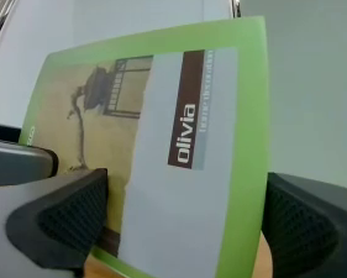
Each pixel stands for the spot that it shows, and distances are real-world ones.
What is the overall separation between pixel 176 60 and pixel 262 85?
4.7 centimetres

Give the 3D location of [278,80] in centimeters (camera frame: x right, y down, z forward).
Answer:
(38.0, -19.4, 58.9)

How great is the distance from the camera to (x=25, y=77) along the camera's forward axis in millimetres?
1028

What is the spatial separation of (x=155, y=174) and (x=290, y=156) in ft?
2.05

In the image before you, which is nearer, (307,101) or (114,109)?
(114,109)

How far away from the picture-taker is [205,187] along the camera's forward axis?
8.2cm

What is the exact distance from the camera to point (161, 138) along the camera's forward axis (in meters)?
0.10

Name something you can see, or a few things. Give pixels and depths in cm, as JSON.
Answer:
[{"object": "book", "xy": [160, 158], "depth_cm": 9.3}]

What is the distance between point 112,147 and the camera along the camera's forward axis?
0.11m

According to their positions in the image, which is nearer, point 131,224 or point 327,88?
point 131,224

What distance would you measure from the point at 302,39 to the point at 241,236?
78.0 centimetres

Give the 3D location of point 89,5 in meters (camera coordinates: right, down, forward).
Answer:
(-0.493, -0.715, 0.821)

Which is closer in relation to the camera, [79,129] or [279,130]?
[79,129]

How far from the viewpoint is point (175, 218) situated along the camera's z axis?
0.280ft

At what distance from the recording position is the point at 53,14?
3.204 ft

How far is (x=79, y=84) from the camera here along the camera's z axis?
12.1 cm

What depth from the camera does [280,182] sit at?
0.229 feet

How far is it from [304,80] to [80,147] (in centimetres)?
71.1
